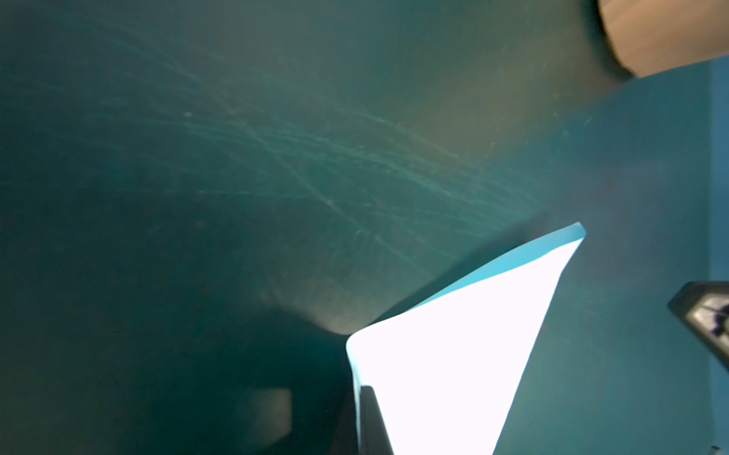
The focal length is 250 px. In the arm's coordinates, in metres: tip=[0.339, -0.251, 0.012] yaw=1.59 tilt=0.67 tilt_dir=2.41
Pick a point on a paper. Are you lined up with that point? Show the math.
Paper: at (441, 359)
Where the gripper would land, going straight down: (358, 381)
Error right in the picture ~ 0.042 m
Error up in the picture ~ -0.001 m
Picture right, in the arm's axes = (cos(yaw), sin(yaw)) = (cos(1.59), sin(1.59)) = (-0.019, 1.000)
Picture up, in the arm's axes = (-sin(yaw), cos(yaw)) = (-1.000, -0.019)
Move = error right * picture right + error up * picture up = 0.042 * (-0.019, 1.000) + (-0.001) * (-1.000, -0.019) = (0.000, 0.042) m
Goal = tip + move = (0.339, -0.251) + (0.000, 0.042) = (0.339, -0.209) m
Length of the move = sqrt(0.000**2 + 0.042**2) = 0.042 m
Lined up (within 0.02 m)? 0.042 >= 0.02, so no
